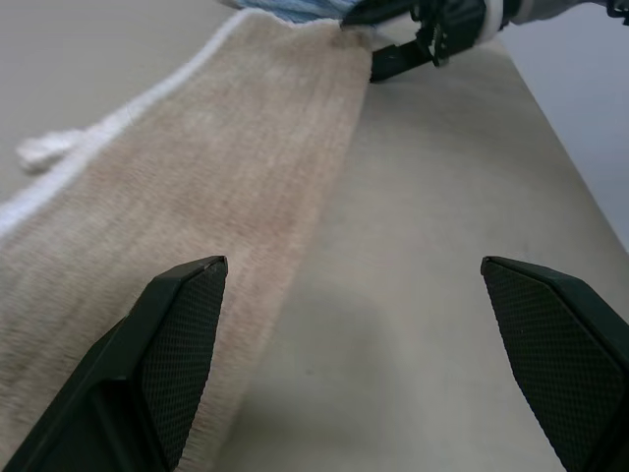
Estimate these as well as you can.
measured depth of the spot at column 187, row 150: 0.200 metres.
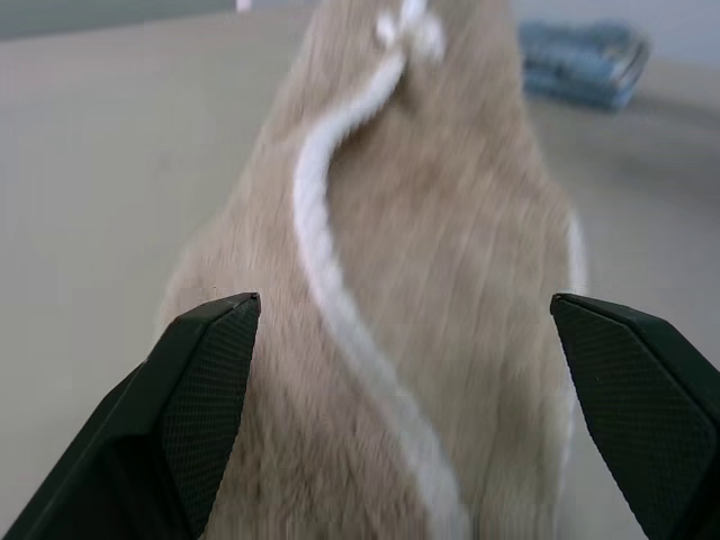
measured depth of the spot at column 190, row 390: 0.067 metres.
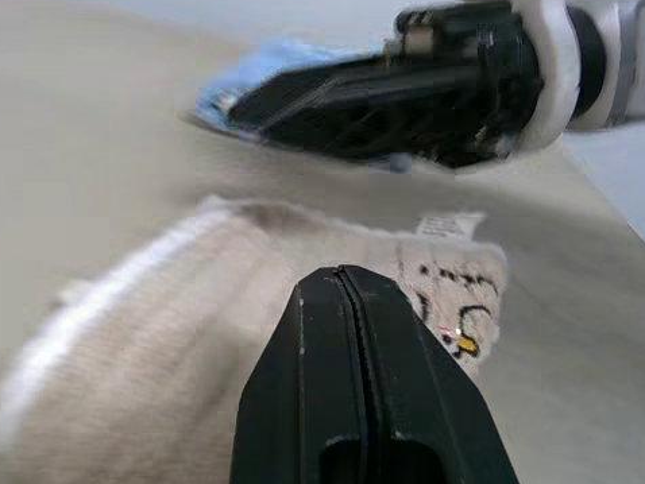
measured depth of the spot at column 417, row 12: 0.204 metres.
